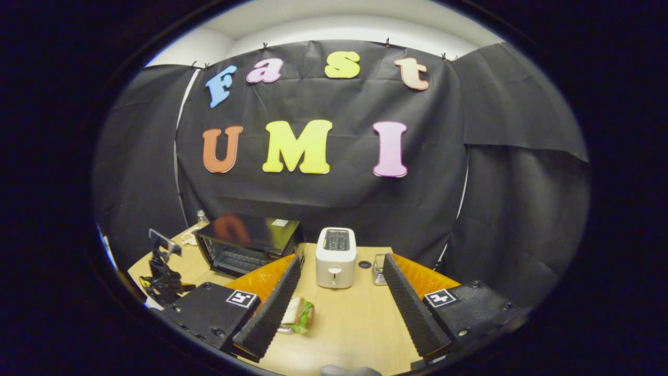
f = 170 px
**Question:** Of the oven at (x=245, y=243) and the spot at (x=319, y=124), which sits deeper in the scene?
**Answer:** spot at (x=319, y=124)

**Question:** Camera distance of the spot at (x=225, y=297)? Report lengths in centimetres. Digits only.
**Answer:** 5

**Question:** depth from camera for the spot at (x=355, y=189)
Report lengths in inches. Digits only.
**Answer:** 31

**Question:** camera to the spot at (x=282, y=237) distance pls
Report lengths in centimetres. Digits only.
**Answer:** 47

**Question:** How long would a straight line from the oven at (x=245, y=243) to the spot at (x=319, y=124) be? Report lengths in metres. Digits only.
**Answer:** 0.66

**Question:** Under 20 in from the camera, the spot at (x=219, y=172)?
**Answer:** no

